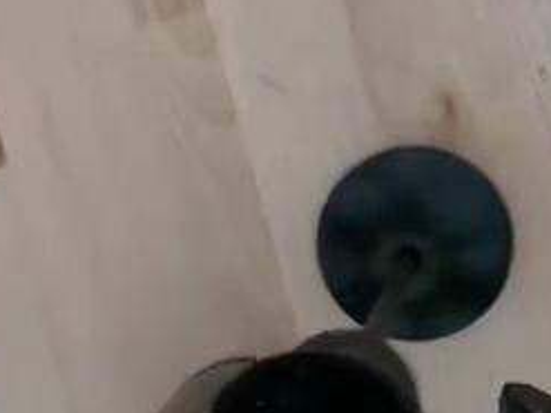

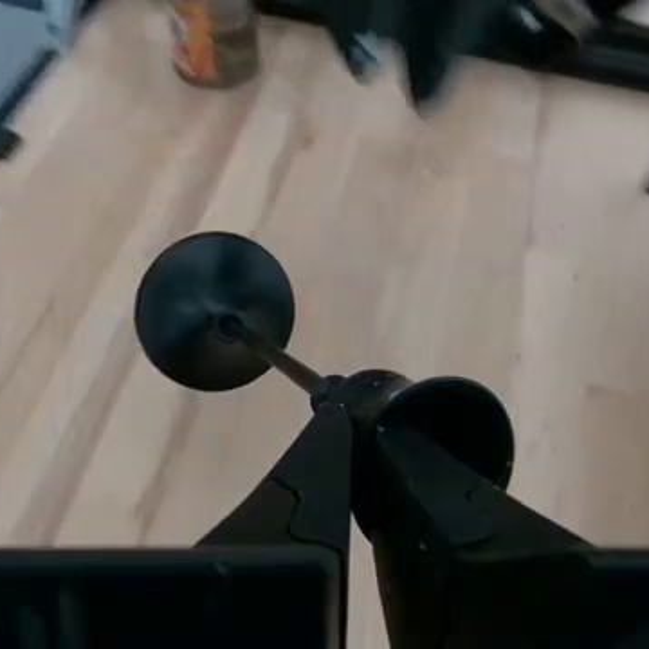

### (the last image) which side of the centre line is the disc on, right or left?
left

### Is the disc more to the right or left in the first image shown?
right

